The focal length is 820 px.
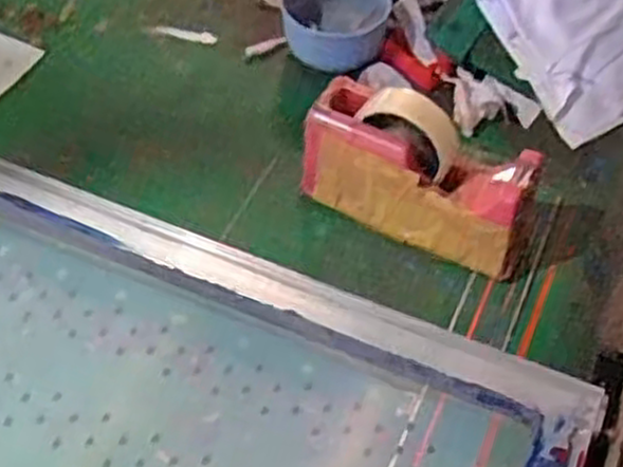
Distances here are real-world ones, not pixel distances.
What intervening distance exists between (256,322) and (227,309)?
27 millimetres

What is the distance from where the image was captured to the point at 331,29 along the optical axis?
843 millimetres

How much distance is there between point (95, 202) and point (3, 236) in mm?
83

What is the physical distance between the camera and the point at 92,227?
70.7cm

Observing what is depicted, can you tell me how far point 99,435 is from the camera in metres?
0.61

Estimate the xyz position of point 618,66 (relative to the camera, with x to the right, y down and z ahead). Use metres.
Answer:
(0.297, -0.160, 0.784)

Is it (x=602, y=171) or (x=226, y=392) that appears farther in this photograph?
(x=602, y=171)

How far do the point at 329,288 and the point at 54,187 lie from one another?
25.6 cm

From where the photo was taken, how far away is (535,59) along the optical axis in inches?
31.24

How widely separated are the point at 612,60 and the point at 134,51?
474 mm

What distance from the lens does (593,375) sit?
644 millimetres

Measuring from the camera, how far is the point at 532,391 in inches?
23.43

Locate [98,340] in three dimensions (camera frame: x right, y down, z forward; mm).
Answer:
(-169, 88, 665)

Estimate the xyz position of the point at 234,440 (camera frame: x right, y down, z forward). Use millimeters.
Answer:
(-57, 156, 606)

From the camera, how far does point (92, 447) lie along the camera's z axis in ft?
2.00

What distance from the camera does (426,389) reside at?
62.0 centimetres

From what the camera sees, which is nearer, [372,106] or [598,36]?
[372,106]

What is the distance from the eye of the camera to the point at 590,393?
592 millimetres

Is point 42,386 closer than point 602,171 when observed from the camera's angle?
Yes

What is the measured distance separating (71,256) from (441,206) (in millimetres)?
313

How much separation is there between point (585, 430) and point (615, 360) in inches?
3.86
